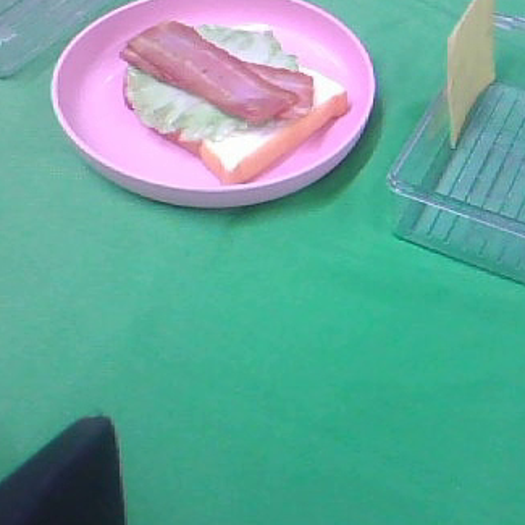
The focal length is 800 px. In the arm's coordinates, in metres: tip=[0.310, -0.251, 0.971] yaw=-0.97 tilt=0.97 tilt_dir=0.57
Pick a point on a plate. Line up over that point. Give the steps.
Plate: at (139, 162)
Spot straight below the gripper: below the image
Offset right in the image ≈ -0.102 m
Offset up in the image ≈ 0.289 m
Image right, in the arm's axes = (cos(yaw), sin(yaw)) = (cos(-0.97), sin(-0.97)) = (0.565, -0.825)
Image up, in the arm's axes = (-sin(yaw), cos(yaw)) = (0.825, 0.565)
Move = offset right × image right + offset up × image up = -0.102 × (0.565, -0.825) + 0.289 × (0.825, 0.565) = (0.181, 0.247) m
New position = tip + move = (0.310, -0.251) + (0.181, 0.247) = (0.491, -0.004) m
Length of the move = √(0.181² + 0.247²) = 0.306 m
Lined up to begin with (within 0.02 m)? 0.306 ≥ 0.02, so no
